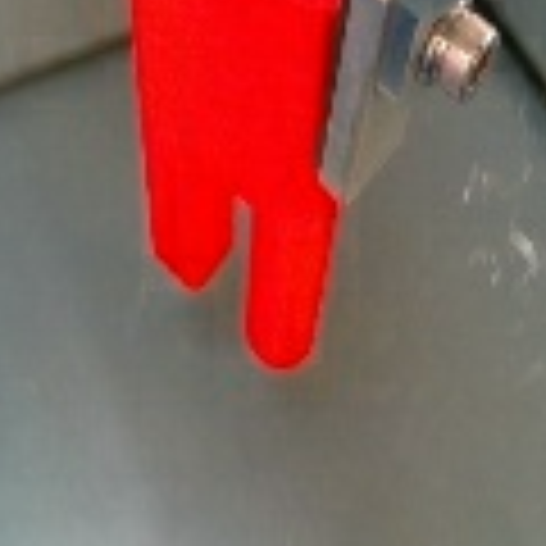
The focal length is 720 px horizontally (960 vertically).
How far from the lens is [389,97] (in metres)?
0.12

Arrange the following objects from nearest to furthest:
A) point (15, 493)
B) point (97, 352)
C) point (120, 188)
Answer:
point (15, 493) < point (97, 352) < point (120, 188)

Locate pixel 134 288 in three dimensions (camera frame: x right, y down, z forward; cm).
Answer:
(-4.9, 0.4, 24.9)

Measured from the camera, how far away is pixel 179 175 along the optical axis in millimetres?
175

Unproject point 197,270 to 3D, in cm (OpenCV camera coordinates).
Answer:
(-2.2, -0.1, 20.4)

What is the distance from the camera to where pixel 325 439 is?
23.3cm

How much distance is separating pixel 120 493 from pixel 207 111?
0.355ft

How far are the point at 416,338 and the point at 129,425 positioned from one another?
9.8cm

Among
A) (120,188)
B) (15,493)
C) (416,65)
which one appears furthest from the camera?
(120,188)

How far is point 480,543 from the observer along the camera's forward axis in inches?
8.82

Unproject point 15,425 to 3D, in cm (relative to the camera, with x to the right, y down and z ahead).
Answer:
(-8.3, 3.7, 22.6)

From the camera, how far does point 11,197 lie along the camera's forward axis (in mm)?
261

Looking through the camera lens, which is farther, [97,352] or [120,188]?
[120,188]

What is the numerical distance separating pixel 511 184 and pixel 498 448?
8.2 cm

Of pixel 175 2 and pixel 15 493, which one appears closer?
pixel 175 2

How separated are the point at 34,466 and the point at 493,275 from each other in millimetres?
165

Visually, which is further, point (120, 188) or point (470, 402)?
point (120, 188)

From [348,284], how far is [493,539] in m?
0.08

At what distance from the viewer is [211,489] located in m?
0.22

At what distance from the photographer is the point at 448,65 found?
0.355ft

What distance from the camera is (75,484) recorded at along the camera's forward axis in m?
0.22

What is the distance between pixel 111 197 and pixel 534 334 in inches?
6.06

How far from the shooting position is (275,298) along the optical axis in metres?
0.18
